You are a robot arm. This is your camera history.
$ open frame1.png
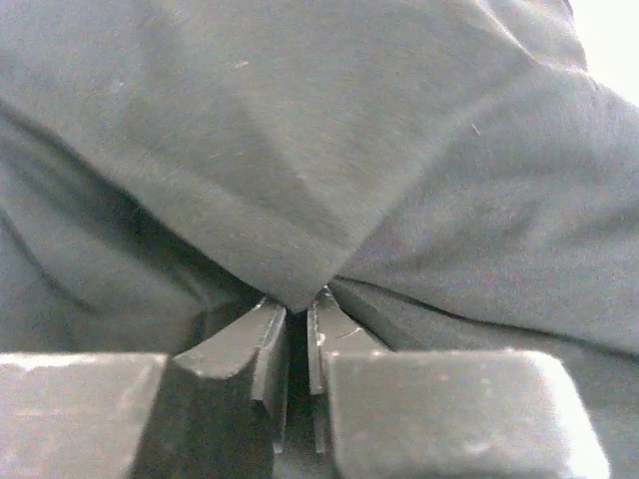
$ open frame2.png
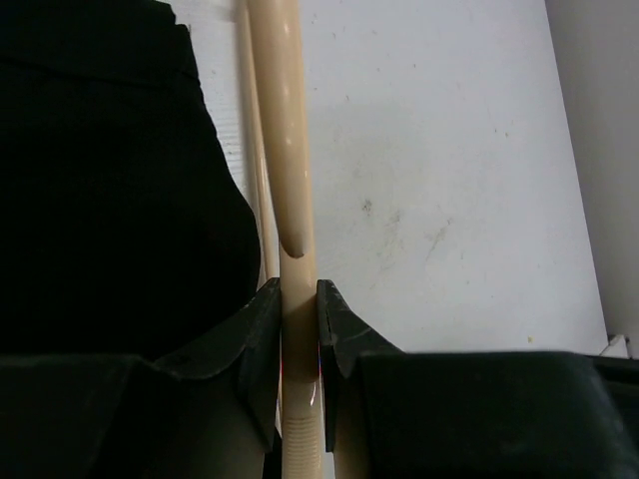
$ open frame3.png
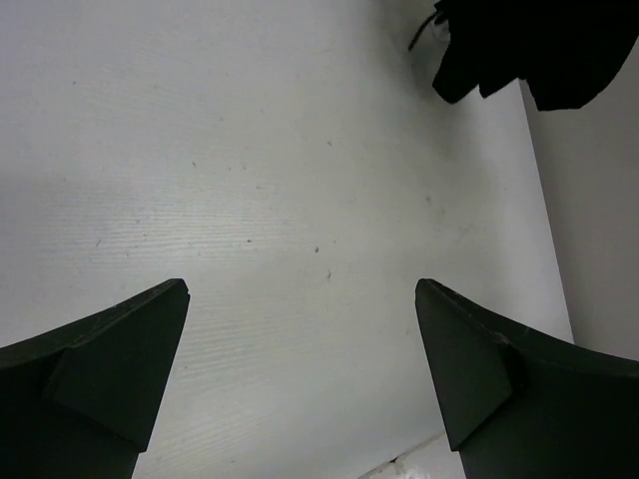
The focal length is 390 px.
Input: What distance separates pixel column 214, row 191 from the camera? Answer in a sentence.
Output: From the lens, pixel column 214, row 191 is about 12.0 inches away.
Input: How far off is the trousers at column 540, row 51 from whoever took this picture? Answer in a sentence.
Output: From the viewpoint of this photo, the trousers at column 540, row 51 are 16.0 inches away.
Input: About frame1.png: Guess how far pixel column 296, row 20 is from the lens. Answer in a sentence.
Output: The camera depth at pixel column 296, row 20 is 5.6 inches.
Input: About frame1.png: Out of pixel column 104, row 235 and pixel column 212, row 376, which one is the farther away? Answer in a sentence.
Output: As for pixel column 104, row 235 and pixel column 212, row 376, the farther away is pixel column 104, row 235.
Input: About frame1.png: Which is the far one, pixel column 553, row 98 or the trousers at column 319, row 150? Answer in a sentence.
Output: Comparing pixel column 553, row 98 with the trousers at column 319, row 150, the object at greater depth is pixel column 553, row 98.
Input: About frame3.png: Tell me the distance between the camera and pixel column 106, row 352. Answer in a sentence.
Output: In camera coordinates, pixel column 106, row 352 has a depth of 3.5 inches.
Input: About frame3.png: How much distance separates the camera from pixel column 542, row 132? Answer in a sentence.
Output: The depth of pixel column 542, row 132 is 30.4 inches.
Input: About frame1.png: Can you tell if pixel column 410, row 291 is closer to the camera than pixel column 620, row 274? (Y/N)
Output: Y
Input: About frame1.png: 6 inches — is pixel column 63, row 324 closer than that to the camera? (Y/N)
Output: Y
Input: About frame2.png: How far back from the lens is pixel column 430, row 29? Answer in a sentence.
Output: Pixel column 430, row 29 lies at roughly 13.5 inches from the camera.
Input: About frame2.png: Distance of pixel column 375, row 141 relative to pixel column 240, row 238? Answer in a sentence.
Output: The direct distance between pixel column 240, row 238 and pixel column 375, row 141 works out to 6.2 inches.
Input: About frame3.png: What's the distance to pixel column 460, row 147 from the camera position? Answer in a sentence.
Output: Along the camera's viewing axis, pixel column 460, row 147 is 22.0 inches out.
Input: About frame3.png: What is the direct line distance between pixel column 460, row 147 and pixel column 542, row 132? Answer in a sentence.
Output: In the real scene, pixel column 460, row 147 and pixel column 542, row 132 are separated by 13.1 inches, point to point.
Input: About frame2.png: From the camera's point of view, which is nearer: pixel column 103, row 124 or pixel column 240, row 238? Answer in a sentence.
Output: Depth-wise, of pixel column 103, row 124 and pixel column 240, row 238, the nearer is pixel column 103, row 124.
